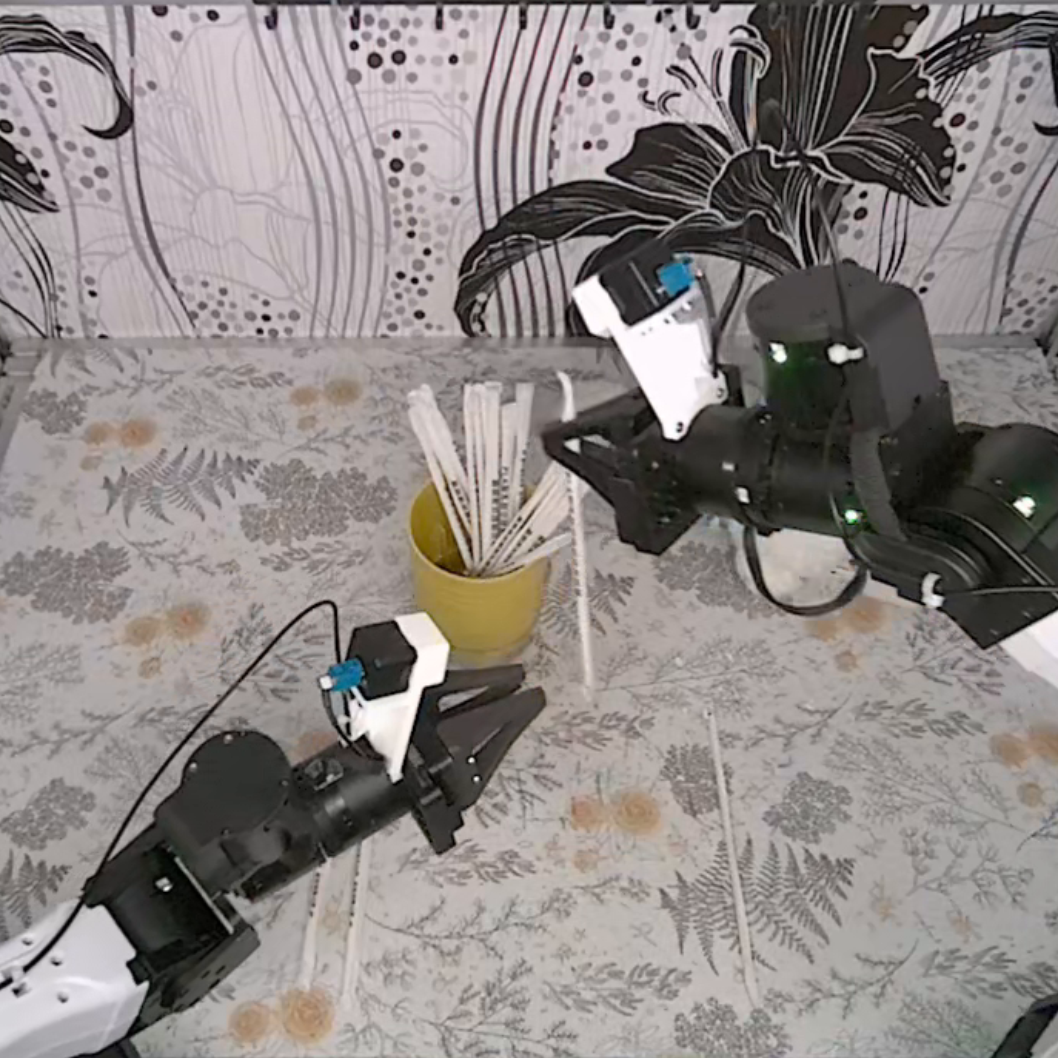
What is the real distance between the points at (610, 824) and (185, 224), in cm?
71.6
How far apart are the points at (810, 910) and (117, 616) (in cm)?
63.6
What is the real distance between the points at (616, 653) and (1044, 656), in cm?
56.7
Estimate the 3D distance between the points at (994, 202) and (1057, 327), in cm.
19.3
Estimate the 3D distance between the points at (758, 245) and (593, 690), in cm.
51.2
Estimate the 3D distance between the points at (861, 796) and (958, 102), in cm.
64.5
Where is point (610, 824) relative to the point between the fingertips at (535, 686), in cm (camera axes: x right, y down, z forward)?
7.2, 15.3, 20.0
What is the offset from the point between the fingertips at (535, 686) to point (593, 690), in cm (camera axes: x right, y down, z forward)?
6.6, 6.1, 27.1
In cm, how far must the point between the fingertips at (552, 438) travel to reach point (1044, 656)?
28.7
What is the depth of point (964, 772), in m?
0.921
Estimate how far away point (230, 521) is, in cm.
108.9
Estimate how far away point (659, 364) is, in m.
0.555
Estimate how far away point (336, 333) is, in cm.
126.9
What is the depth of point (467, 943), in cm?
84.5
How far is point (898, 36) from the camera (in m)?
1.013
